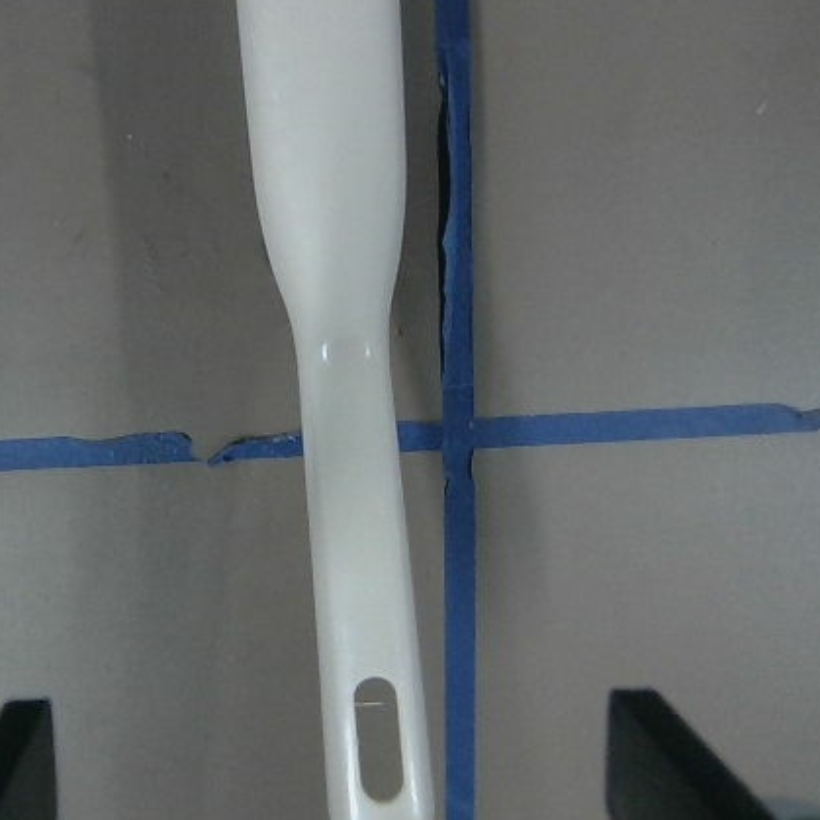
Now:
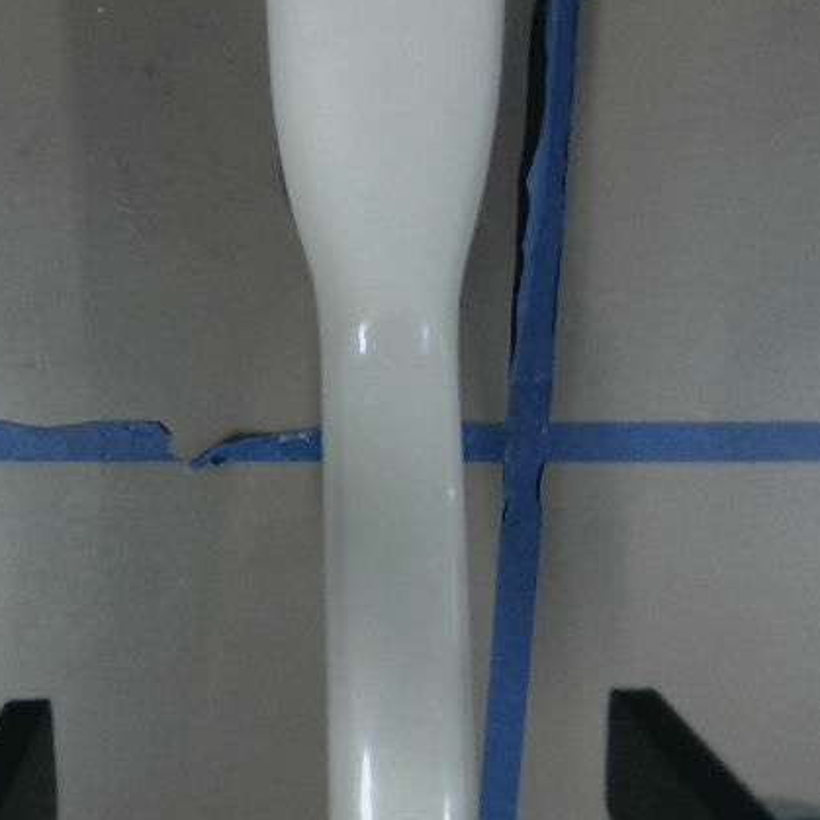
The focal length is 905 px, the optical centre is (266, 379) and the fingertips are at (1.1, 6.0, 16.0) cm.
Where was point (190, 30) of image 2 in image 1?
[195, 148]
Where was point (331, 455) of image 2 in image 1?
[308, 450]
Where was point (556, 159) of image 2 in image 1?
[463, 226]
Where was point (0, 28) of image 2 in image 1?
[58, 152]
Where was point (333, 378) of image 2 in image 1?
[309, 384]
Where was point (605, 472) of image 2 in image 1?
[519, 455]
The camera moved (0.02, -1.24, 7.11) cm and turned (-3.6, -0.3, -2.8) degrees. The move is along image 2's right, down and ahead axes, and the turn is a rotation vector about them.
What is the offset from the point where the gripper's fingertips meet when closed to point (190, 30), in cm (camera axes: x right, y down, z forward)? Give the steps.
In image 1: (195, 148)
Lens distortion: small
Without the rotation = (195, 148) rotated by (3.6, 0.3, 2.8) degrees = (211, 83)
Parallax in y = 83 - 30 = 53 px
Pixels from centre = 83 - 379 = -296 px
Depth = (focal length * move down - pixels from centre * move ahead) / parallax = (905 * (-1.24) - (-296) * 7.11) / 53 = (-1122.2 - (-2104.56)) / 53 = 982.36 / 53 = 18.5 cm
Right of the camera = (x - centre x) * depth / focal length = (190 - 266) * 18.5 / 905 = -1.6 cm
Down from the camera = (y - centre y) * depth / focal length = (30 - 379) * 18.5 / 905 = -7.1 cm
From the fingertips = (right, down, depth) - fingertips = (-1.6, -7.1, 18.5) - (1.1, 6.0, 16.0) = (-2.7, -13.1, 2.5) cm
Between the fingers? no
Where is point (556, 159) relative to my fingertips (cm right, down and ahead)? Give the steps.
In image 1: (463, 226)
Lens distortion: small
Without the rotation = (463, 226) rotated by (3.6, 0.3, 2.8) degrees = (479, 177)
Parallax in x = 479 - 556 = -77 px
Pixels from centre = 479 - 266 = 213 px
Depth = (focal length * move right - pixels from centre * move ahead) / parallax = (905 * 0.02 - 213 * 7.11) / (-77) = (18.1 - 1514.43) / (-77) = -1496.33 / (-77) = 19.4 cm
Right of the camera = (x - centre x) * depth / focal length = (556 - 266) * 19.4 / 905 = 6.2 cm
Down from the camera = (y - centre y) * depth / focal length = (159 - 379) * 19.4 / 905 = -4.7 cm
From the fingertips = (right, down, depth) - fingertips = (6.2, -4.7, 19.4) - (1.1, 6.0, 16.0) = (5.1, -10.7, 3.4) cm
Between the fingers? no
